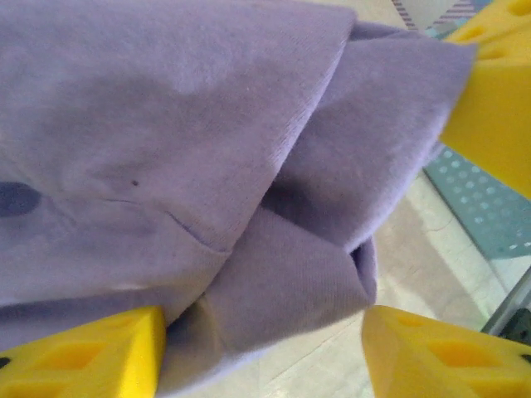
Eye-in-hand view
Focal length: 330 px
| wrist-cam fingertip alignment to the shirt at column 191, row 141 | Left: 1.6cm and up: 5.2cm |
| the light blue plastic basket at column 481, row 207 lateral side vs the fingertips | Right |
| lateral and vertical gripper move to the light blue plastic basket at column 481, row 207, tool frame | Right: 26.1cm and down: 10.3cm |
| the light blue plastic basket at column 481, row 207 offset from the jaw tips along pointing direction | 27.0cm |
